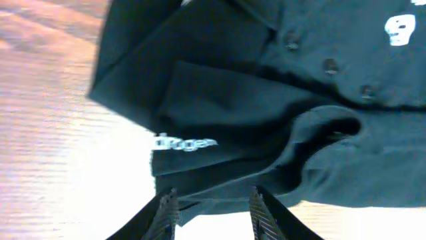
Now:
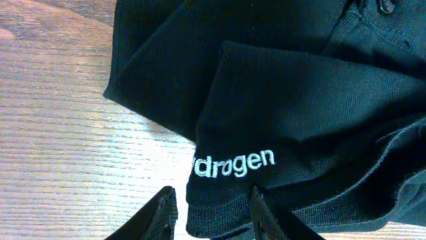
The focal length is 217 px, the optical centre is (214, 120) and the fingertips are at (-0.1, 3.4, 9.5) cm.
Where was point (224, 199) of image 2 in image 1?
[176, 166]
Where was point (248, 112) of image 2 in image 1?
[195, 111]
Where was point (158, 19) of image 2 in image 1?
[134, 41]
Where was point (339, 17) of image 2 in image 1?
[261, 49]
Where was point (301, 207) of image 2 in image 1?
[232, 179]
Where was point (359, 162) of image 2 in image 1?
[275, 148]
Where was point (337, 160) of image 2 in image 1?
[259, 145]
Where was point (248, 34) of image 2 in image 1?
[197, 57]
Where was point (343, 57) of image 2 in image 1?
[263, 75]
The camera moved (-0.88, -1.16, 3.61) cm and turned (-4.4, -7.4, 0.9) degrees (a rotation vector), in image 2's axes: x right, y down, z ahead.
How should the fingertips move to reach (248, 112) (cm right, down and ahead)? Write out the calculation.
Match in image 1: (195, 111)
Lens distortion: small
With the camera's turn undone = (195, 111) rotated by (4.4, 7.4, -0.9) degrees = (223, 94)
Disparity in x = 223 - 248 = -25 px
Pixels from centre = 223 - 214 = 9 px
Depth = (focal length × move right - pixels from centre × move ahead) / disparity = (217 × (-0.88) - 9 × 3.61) / (-25) = (-190.96 - 32.49) / (-25) = -223.45 / (-25) = 8.9 cm
Right of the camera = (x - centre x) × depth / focal length = (248 - 214) × 8.9 / 217 = 1.4 cm
Down from the camera = (y - centre y) × depth / focal length = (112 - 120) × 8.9 / 217 = -0.3 cm
From the fingertips = (right, down, depth) - fingertips = (1.4, -0.3, 8.9) - (-0.1, 3.4, 9.5) = (1.5, -3.7, -0.6) cm
Would the fingertips close on that exact spot? no
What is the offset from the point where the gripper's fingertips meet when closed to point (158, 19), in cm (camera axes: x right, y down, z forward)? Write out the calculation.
Match in image 1: (134, 41)
Lens distortion: small
With the camera's turn undone = (134, 41) rotated by (4.4, 7.4, -0.9) degrees = (161, 26)
Disparity in y = 26 - 19 = 7 px, too small to triangulate
Estimated depth ≈ 10.0 cm
Right of the camera = (x - centre x) × depth / focal length = (158 - 214) × 10.0 / 217 = -2.6 cm
Down from the camera = (y - centre y) × depth / focal length = (19 - 120) × 10.0 / 217 = -4.7 cm
From the fingertips = (right, down, depth) - fingertips = (-2.6, -4.7, 10.0) - (-0.1, 3.4, 9.5) = (-2.5, -8.1, 0.5) cm
Would the fingertips close on that exact spot? no
